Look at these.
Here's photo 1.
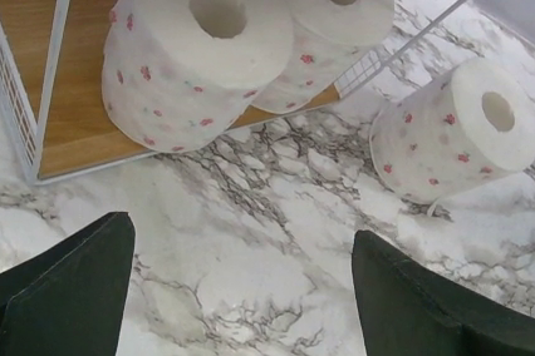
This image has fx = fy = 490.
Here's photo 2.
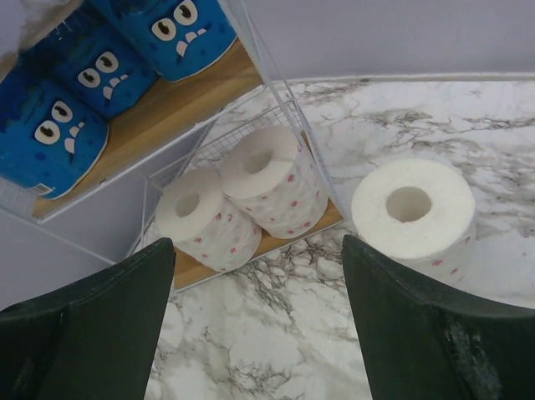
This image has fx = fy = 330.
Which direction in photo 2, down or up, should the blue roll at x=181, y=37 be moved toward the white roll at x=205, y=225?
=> down
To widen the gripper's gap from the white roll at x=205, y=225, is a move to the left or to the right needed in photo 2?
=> right
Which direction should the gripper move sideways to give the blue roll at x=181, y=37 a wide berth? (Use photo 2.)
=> right
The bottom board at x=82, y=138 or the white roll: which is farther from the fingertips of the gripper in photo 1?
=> bottom board
